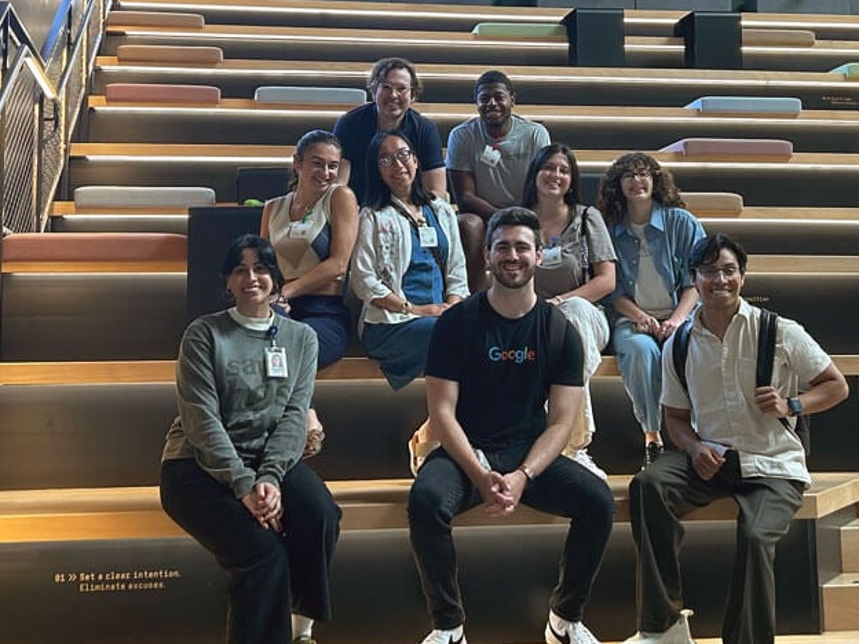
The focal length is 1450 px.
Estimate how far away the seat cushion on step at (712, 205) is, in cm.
555.9
